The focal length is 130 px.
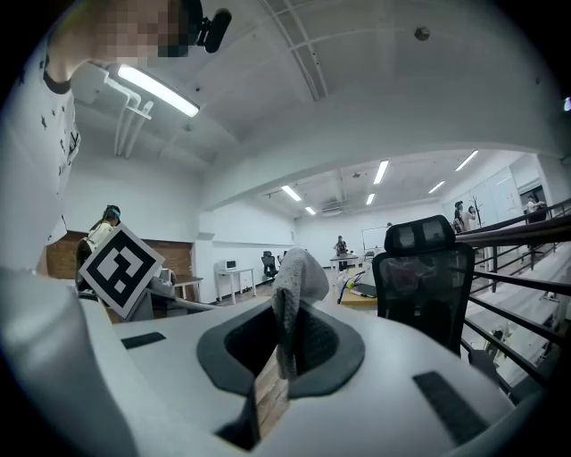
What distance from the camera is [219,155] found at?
256.8 centimetres

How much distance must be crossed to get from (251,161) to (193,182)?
157.5cm

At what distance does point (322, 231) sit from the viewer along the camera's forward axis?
601.3cm

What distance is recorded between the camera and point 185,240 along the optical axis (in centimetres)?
233.5

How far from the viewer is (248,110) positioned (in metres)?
1.779

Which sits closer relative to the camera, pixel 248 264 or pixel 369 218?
pixel 248 264

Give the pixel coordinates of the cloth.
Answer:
(295, 278)

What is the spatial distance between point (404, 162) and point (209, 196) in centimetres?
529.6

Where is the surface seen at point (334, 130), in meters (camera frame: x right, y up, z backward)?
(0.651, 1.366, -1.545)

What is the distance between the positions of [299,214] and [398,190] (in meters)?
4.498

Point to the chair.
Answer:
(426,273)

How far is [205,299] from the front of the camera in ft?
8.036

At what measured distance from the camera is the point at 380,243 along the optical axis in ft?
15.633

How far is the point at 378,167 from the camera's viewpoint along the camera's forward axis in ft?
9.191

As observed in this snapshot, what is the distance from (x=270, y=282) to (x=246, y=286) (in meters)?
1.157

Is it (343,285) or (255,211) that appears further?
(255,211)

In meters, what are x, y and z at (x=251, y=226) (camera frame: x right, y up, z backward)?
(-1.145, 0.120, -4.233)

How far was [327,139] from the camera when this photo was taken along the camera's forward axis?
1586 mm

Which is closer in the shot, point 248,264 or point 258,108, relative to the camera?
point 258,108
